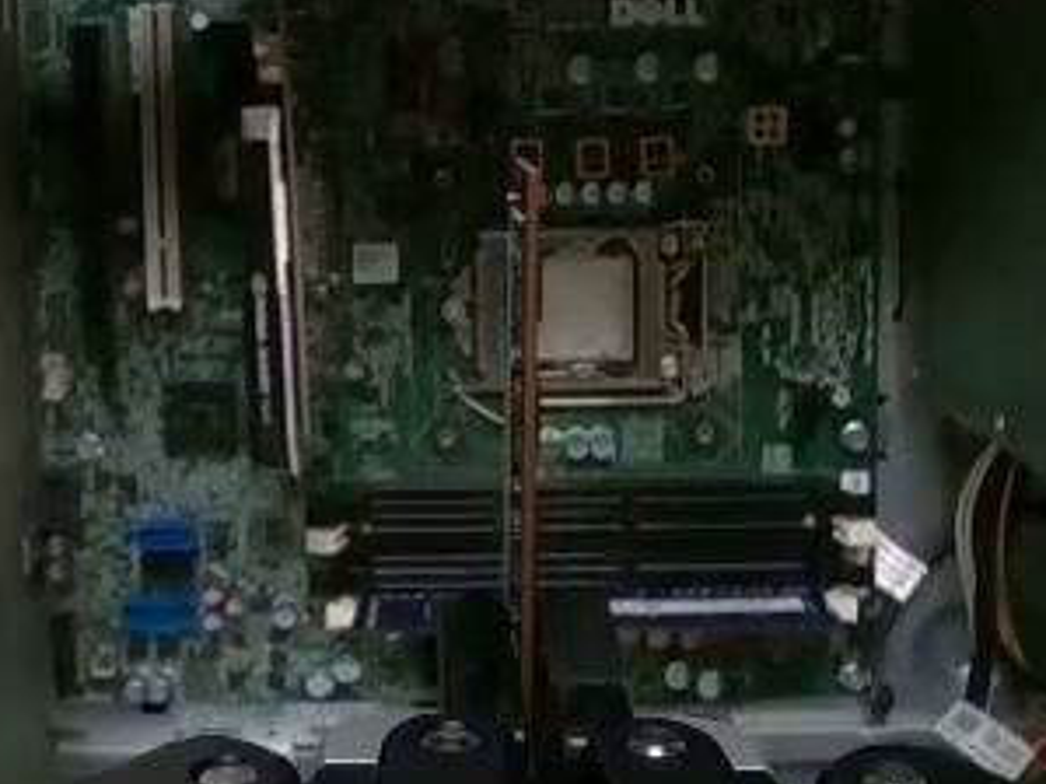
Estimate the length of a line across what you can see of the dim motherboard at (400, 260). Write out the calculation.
True size ≈ 24.3 cm
Opposite edges: (35, 265), (878, 255)
Size in the image = sqrt((878 - 35)^2 + (265 - 255)^2) = 843 px
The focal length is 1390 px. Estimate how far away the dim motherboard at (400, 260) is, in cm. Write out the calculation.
Distance from the camera = focal length * true size / size in the image = 1390 * 24.3 / 843 = 40.1 cm
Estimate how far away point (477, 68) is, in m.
0.396
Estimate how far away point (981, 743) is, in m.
0.382
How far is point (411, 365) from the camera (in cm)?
40.2
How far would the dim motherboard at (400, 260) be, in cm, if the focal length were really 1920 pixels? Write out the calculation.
Distance from the camera = focal length * true size / size in the image = 1920 * 24.3 / 843 = 55.3 cm
